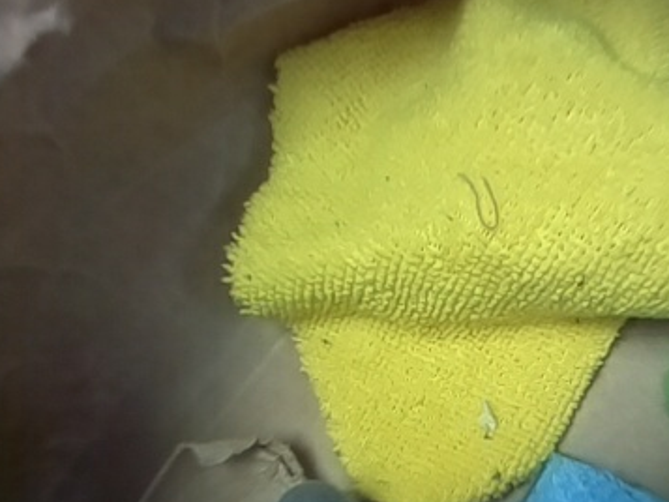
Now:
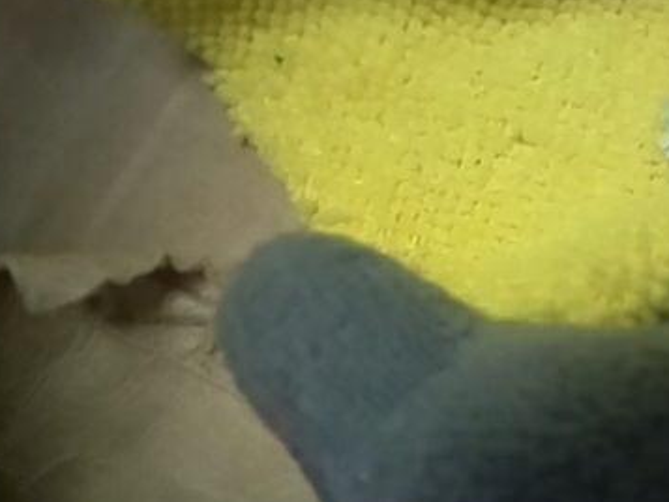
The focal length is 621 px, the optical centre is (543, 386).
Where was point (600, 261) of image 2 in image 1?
[444, 464]
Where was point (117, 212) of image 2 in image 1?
[244, 395]
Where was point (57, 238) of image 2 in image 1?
[215, 402]
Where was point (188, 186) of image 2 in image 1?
[278, 389]
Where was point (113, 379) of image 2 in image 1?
[235, 473]
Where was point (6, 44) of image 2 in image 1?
[198, 305]
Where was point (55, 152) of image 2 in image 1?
[218, 361]
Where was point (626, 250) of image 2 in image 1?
[455, 461]
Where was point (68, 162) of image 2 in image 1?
[224, 366]
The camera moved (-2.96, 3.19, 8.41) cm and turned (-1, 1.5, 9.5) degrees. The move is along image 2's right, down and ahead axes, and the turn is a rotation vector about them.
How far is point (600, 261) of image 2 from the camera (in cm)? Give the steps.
Match in image 1: (444, 464)
Lens distortion: small
Without the rotation = (444, 464) rotated by (1, -1.5, -9.5) degrees = (441, 470)
Shift in y = 470 - 261 = 209 px
Pixels from centre = 470 - 386 = 84 px
Depth = (focal length * move down - pixels from centre * move ahead) / shift = (621 * 3.19 - 84 * 8.41) / 209 = (1980.99 - 706.44) / 209 = 1274.55 / 209 = 6.1 cm
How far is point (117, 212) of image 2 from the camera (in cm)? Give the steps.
Match in image 1: (244, 395)
Lens distortion: too large to triangulate
Depth ≈ 6.7 cm
